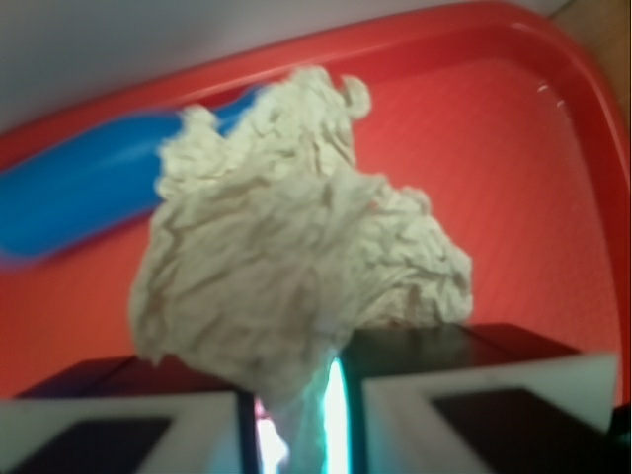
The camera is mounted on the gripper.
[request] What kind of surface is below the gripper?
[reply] It is a red tray with a raised rim and rounded corners.
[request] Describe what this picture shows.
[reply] A gripper holds a crumpled, off-white piece of cloth or paper above a red tray, with a smooth blue object lying behind it.
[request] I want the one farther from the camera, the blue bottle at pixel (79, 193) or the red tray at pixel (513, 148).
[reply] Looks like the red tray.
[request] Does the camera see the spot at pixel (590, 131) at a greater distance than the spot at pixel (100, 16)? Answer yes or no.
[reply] Yes.
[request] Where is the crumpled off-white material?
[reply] Between the gripper's jaws
